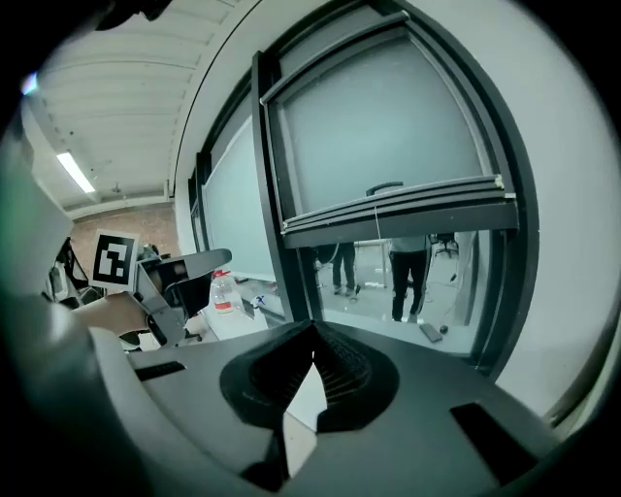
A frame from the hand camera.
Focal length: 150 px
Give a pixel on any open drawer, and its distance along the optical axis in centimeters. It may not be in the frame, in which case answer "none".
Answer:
none
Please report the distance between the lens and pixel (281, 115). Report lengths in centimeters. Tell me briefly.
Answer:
Around 63.7 cm.
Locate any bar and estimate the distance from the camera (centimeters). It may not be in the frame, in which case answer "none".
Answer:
(398, 209), 37.3 cm
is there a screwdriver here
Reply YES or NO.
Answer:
NO
